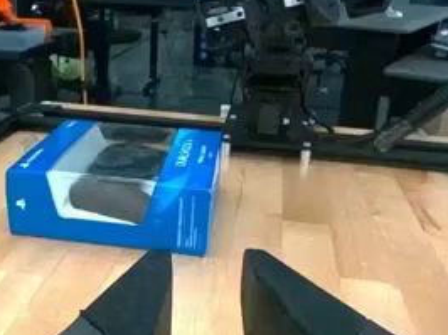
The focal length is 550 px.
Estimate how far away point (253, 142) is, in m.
0.752
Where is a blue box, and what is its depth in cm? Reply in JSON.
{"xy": [112, 182], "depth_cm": 48.4}
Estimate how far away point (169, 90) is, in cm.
326.0
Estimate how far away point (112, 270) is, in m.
0.463
